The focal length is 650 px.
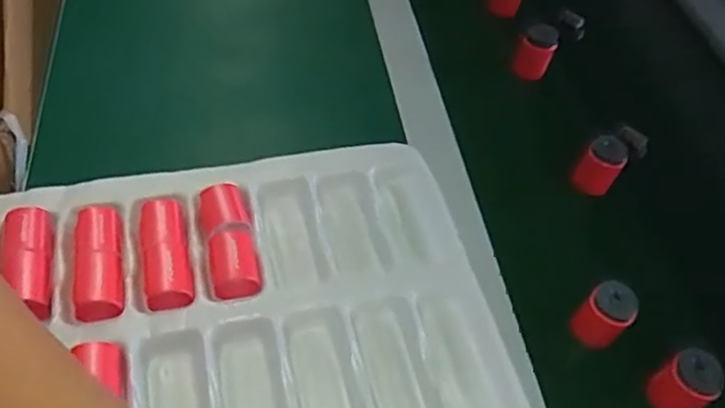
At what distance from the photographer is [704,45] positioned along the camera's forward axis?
0.753 m

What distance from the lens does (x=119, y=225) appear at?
1.409ft

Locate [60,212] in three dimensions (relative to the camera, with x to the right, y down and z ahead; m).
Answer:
(-0.209, 0.006, 0.434)

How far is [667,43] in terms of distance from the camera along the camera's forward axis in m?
0.809

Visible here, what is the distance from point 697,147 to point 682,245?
0.396 ft

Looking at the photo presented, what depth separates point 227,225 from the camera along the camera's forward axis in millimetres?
433

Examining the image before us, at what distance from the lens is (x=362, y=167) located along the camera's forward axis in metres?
0.491

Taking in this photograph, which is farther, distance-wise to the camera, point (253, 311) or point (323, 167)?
point (323, 167)

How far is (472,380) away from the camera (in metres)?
0.408

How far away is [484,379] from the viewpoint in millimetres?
406

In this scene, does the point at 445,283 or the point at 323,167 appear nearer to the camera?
the point at 445,283

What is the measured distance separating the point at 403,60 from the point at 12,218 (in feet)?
1.205

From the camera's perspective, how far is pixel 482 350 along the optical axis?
41.3cm

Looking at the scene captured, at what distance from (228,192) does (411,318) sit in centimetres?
15.0

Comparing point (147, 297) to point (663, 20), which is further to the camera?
point (663, 20)

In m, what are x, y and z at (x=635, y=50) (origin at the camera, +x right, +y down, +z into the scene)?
(0.353, -0.200, 0.867)

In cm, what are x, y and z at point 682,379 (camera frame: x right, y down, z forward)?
(19.1, 10.5, 41.2)

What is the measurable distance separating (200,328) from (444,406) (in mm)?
155

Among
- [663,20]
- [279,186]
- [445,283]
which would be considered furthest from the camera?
[663,20]

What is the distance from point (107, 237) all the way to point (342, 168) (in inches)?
6.97

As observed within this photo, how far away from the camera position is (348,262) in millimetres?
460

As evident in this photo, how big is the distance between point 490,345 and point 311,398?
11.7 cm

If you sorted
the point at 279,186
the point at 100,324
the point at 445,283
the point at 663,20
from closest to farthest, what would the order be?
the point at 100,324 < the point at 445,283 < the point at 279,186 < the point at 663,20
